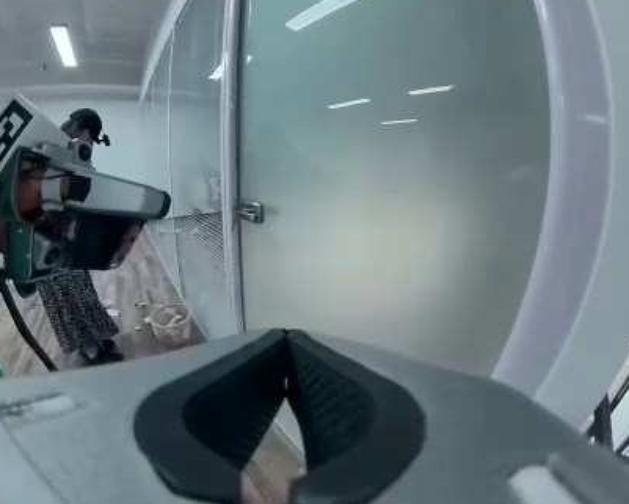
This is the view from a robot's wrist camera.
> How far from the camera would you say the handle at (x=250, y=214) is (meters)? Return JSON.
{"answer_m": 0.79}
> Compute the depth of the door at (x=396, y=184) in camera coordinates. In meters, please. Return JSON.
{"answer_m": 0.41}
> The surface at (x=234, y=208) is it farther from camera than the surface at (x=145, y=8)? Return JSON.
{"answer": false}
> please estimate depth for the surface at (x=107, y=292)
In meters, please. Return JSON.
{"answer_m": 1.79}
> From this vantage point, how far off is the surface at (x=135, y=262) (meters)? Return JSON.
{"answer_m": 2.47}
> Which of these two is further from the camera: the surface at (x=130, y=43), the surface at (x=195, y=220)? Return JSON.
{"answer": "surface at (x=130, y=43)"}
